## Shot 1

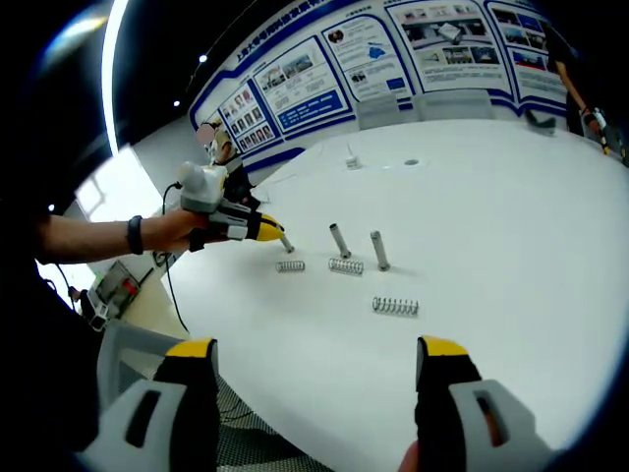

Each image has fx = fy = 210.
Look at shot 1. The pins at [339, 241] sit 289 millimeters from the camera.
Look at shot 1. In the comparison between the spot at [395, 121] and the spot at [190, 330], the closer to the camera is the spot at [190, 330].
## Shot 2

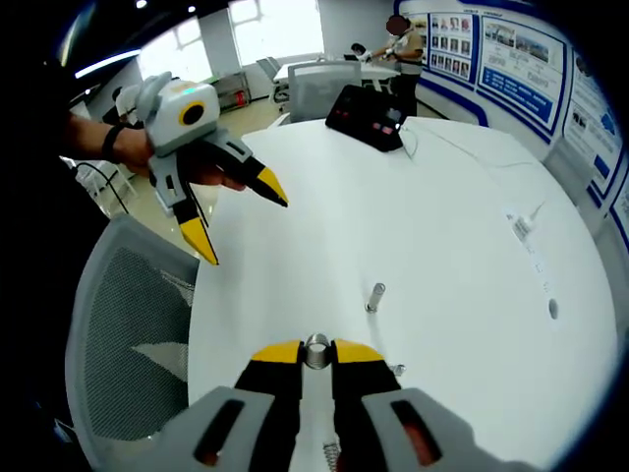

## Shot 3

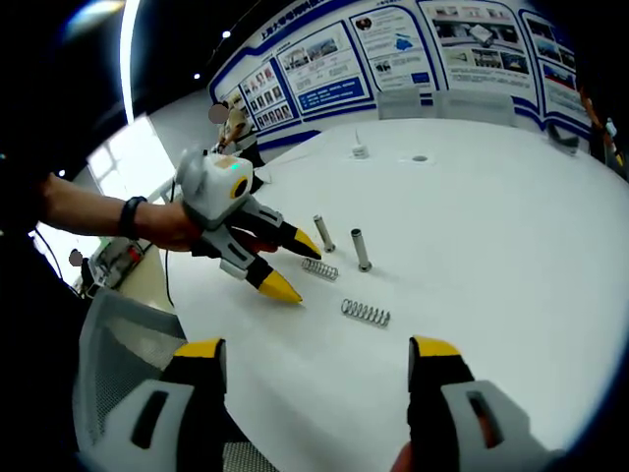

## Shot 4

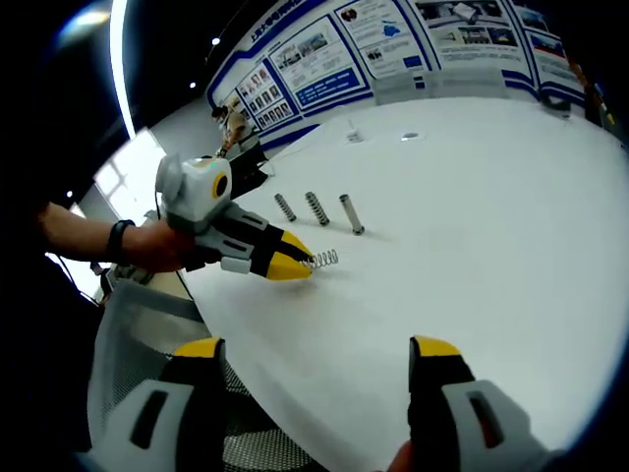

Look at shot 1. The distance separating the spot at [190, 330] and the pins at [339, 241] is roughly 321 millimeters.
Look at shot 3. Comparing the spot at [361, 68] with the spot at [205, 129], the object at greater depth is the spot at [205, 129].
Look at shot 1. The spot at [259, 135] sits 2912 millimeters from the camera.
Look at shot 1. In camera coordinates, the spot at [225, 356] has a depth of 243 millimeters.
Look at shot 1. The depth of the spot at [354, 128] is 2135 millimeters.
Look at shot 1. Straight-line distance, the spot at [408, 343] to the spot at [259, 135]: 3452 millimeters.
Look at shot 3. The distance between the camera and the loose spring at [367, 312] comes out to 200 millimeters.
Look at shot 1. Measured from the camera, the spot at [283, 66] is 1857 millimeters away.
